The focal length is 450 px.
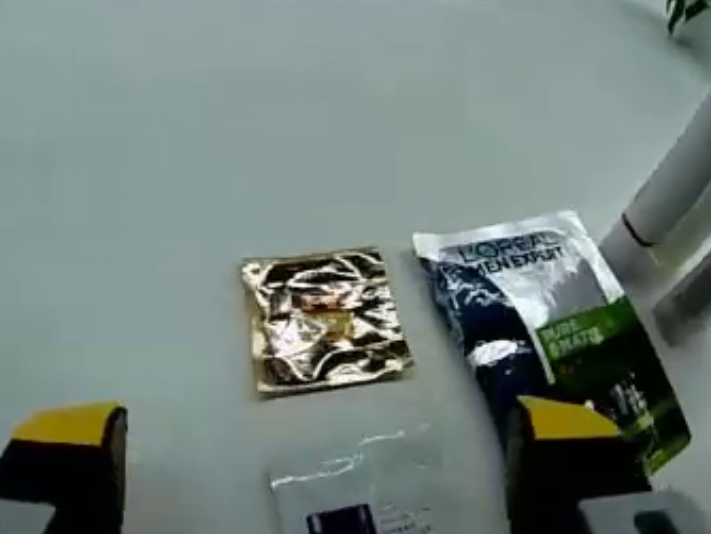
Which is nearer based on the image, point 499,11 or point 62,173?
point 62,173

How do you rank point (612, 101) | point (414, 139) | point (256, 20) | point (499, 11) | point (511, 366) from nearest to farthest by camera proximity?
point (511, 366), point (414, 139), point (256, 20), point (612, 101), point (499, 11)

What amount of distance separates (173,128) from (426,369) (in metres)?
0.190

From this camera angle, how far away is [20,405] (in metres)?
0.136

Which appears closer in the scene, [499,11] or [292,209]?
[292,209]

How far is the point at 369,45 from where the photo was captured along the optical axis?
0.331 meters

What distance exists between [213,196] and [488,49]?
30.4 centimetres

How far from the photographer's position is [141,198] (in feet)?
0.671

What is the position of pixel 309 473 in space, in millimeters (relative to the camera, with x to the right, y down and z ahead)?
(-15, 77, 153)

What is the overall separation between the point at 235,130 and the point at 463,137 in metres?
0.147

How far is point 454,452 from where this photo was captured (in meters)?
0.167

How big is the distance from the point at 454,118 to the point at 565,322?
0.528ft

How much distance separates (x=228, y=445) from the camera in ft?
0.500

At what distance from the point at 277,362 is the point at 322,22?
29.9 centimetres

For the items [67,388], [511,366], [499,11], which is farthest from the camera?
[499,11]

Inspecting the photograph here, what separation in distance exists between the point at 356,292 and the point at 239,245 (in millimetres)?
58

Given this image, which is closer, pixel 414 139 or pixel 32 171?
pixel 32 171

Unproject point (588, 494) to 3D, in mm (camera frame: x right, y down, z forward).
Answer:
(41, 41, 64)

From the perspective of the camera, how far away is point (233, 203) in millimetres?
215

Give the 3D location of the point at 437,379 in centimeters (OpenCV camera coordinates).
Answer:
(3.5, 4.8, 18.4)

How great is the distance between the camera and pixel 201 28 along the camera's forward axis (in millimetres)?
308

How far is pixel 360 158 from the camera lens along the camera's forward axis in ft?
0.822

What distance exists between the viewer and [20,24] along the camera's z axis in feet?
0.921
